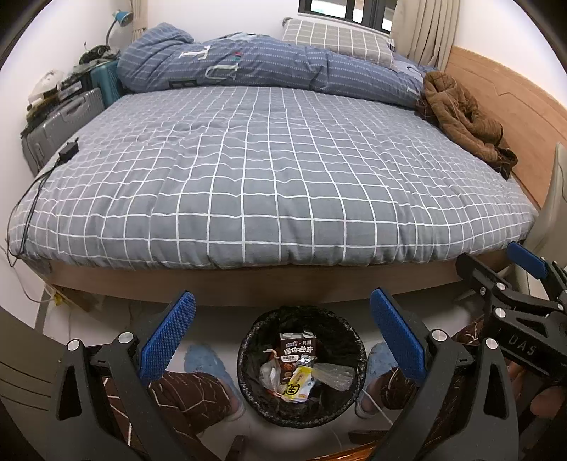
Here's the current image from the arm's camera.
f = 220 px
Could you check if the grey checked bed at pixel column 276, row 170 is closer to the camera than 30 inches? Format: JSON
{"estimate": true}
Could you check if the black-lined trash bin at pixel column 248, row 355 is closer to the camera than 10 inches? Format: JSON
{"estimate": false}
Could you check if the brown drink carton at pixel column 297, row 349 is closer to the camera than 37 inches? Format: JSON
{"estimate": true}
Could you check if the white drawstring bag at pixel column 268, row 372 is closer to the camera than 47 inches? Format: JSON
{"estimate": true}
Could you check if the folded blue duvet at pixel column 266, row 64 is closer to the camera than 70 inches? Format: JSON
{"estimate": true}
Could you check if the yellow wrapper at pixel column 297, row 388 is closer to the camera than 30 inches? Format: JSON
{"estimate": true}
